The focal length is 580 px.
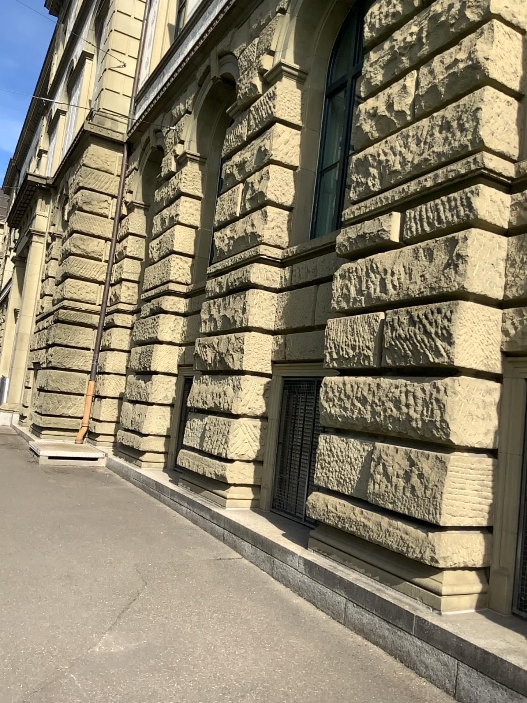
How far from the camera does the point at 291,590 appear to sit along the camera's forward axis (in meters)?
4.55

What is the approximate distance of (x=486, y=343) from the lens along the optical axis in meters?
3.93

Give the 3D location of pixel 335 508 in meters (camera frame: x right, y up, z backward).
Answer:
(0.59, -1.35, -4.79)

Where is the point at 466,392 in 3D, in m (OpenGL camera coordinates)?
(1.35, -0.32, -3.88)

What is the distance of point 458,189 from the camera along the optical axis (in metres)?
4.24

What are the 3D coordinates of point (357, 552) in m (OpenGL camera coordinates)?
(0.73, -1.62, -4.54)

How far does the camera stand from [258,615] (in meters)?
4.09

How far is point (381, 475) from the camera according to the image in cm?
428

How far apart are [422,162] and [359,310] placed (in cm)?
125

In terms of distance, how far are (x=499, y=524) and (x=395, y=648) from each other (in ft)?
3.40

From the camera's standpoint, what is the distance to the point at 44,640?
333cm

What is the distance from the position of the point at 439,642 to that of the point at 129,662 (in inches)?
71.0

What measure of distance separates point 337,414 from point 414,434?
96 centimetres

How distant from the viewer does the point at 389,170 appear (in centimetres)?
489

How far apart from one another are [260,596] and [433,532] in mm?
1455

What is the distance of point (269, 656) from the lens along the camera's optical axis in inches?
139

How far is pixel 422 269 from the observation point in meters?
4.29
